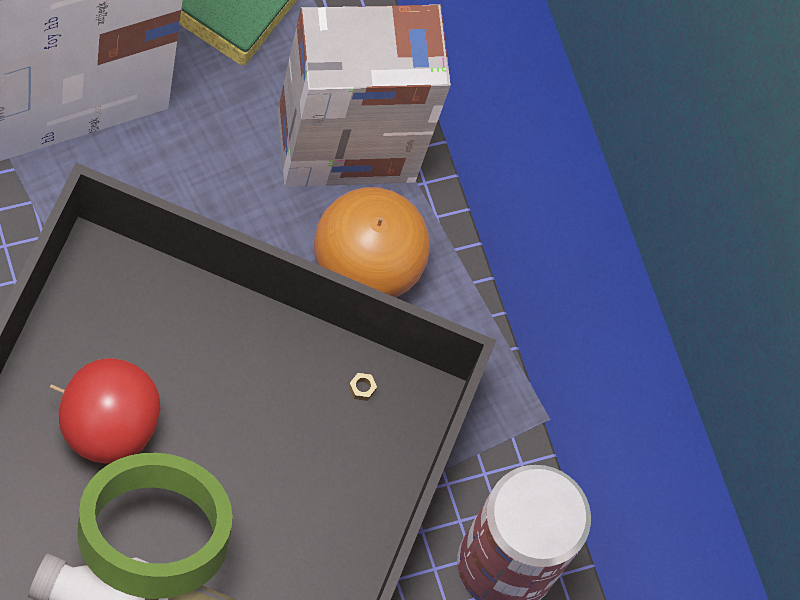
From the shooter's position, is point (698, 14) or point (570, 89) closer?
point (698, 14)

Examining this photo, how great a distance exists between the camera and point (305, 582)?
1.65 meters

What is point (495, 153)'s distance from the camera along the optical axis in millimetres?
2479

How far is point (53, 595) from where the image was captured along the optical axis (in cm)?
158.2

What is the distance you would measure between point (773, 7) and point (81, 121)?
604 millimetres

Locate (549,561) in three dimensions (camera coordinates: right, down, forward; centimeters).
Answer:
(9.2, 16.1, 155.8)

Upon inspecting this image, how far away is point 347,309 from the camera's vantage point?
1.69 meters

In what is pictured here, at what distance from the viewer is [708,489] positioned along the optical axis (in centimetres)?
238.3

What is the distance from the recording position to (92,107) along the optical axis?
1.71 meters

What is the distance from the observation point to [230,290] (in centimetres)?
171.8

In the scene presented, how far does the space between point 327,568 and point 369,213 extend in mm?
236

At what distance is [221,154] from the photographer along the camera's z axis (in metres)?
1.76

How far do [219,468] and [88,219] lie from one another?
19.6 centimetres

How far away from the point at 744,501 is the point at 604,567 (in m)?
0.14

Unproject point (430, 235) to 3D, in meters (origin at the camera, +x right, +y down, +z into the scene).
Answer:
(0.021, -0.045, 1.757)

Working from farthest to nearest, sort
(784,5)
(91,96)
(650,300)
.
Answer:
1. (650,300)
2. (784,5)
3. (91,96)

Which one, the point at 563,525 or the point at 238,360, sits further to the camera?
the point at 238,360
